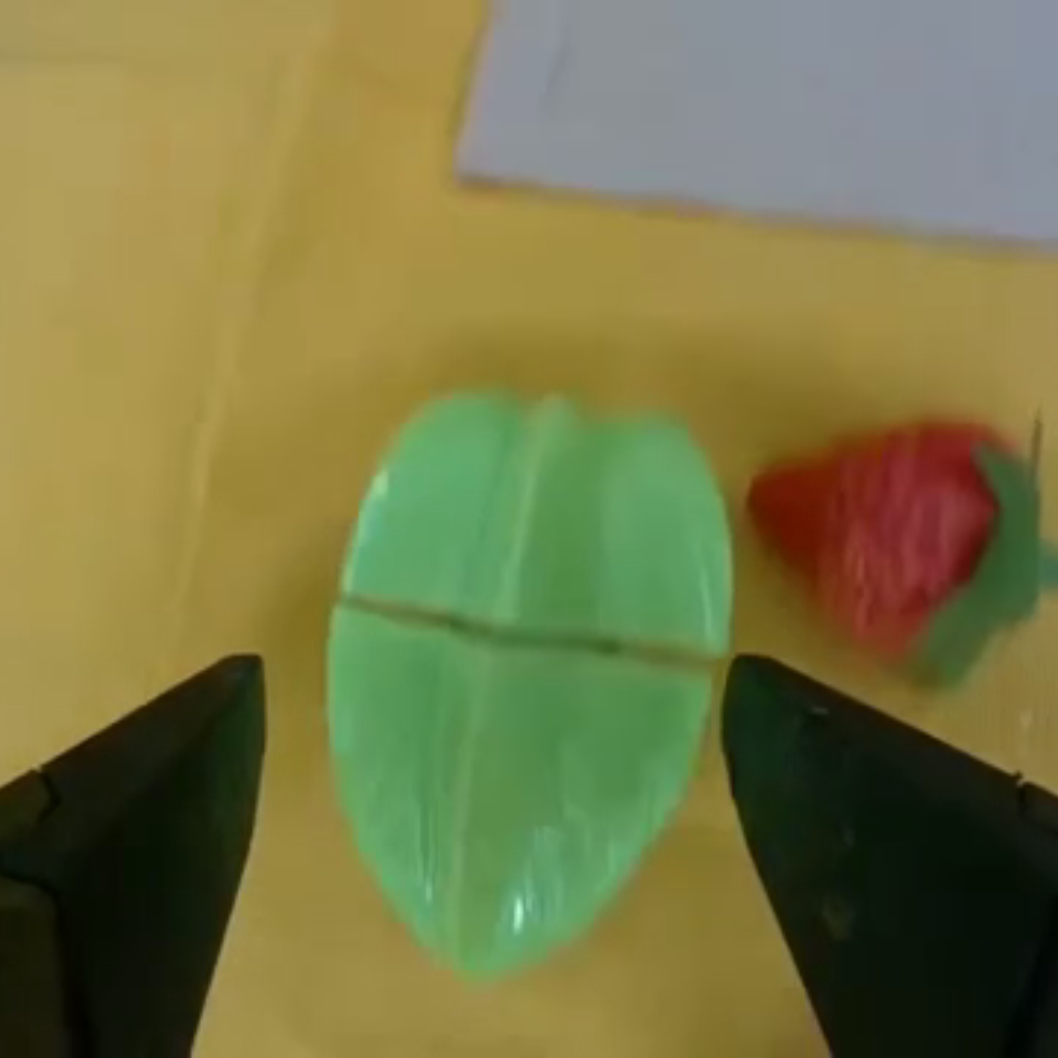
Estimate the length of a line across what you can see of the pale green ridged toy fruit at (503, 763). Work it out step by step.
Physical span ≈ 7.1 cm
Edge pixels: (462, 971), (575, 406)
Span in the image = √((575 − 462)² + (971 − 406)²) = 576 px
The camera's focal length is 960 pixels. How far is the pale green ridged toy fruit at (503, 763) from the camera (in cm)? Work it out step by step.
Distance from the camera = focal length × physical span / span in the image = 960 × 7.1 / 576 = 11.8 cm
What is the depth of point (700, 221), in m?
0.148
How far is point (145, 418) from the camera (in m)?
0.165
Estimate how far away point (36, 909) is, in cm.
5.7
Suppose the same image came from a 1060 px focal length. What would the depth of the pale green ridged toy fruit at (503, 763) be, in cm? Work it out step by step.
Distance from the camera = focal length × physical span / span in the image = 1060 × 7.1 / 576 = 13.1 cm
